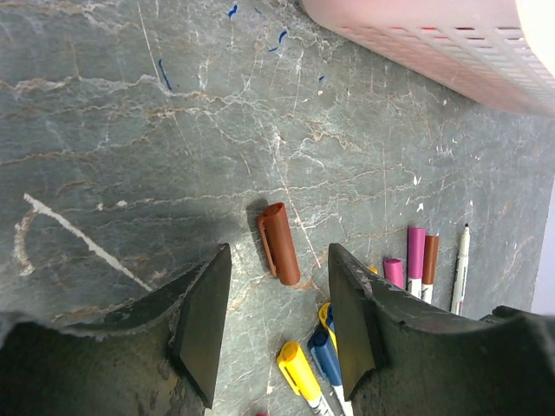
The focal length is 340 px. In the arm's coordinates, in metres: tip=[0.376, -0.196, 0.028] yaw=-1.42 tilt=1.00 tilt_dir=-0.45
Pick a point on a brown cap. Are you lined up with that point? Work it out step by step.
Brown cap: at (274, 229)
Going straight down, the gripper lands at: (254, 244)
Error right in the image ≈ 0.004 m
Error up in the image ≈ 0.008 m
Image right, in the arm's axes = (cos(yaw), sin(yaw)) = (cos(-1.42), sin(-1.42)) = (0.150, -0.989)
Image up, in the arm's axes = (-sin(yaw), cos(yaw)) = (0.989, 0.150)
Move = error right × image right + error up × image up = 0.004 × (0.150, -0.989) + 0.008 × (0.989, 0.150) = (0.009, -0.003) m
New position = tip + move = (0.376, -0.196) + (0.009, -0.003) = (0.385, -0.199) m
Distance to move = √(0.009² + (-0.003)²) = 0.009 m
Lined up (within 0.02 m)? 0.009 < 0.02, so yes
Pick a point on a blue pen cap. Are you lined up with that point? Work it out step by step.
Blue pen cap: at (323, 351)
Going straight down, the gripper lands at: (254, 244)
Error right in the image ≈ 0.042 m
Error up in the image ≈ -0.067 m
Image right, in the arm's axes = (cos(yaw), sin(yaw)) = (cos(-1.42), sin(-1.42)) = (0.150, -0.989)
Image up, in the arm's axes = (-sin(yaw), cos(yaw)) = (0.989, 0.150)
Move = error right × image right + error up × image up = 0.042 × (0.150, -0.989) + (-0.067) × (0.989, 0.150) = (-0.060, -0.052) m
New position = tip + move = (0.376, -0.196) + (-0.060, -0.052) = (0.316, -0.248) m
Distance to move = √((-0.060)² + (-0.052)²) = 0.079 m
Lined up (within 0.02 m)? 0.079 ≥ 0.02, so no
